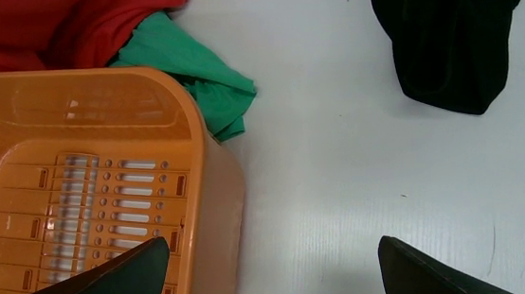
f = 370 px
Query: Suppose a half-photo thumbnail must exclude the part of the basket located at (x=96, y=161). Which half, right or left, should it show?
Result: right
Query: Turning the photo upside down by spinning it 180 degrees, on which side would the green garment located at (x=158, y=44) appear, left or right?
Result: right
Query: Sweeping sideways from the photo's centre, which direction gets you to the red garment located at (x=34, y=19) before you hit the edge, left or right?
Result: left
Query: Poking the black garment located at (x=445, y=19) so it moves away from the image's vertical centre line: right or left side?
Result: left
